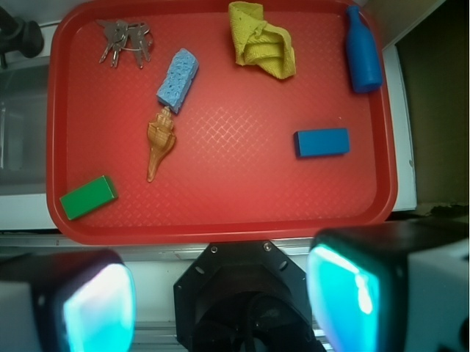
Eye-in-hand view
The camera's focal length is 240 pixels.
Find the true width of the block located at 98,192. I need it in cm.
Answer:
3.0 cm
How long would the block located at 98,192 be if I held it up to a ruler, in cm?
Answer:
6.5 cm
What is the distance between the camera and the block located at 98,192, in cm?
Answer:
27.7 cm
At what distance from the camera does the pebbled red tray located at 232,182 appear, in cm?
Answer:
28.8 cm
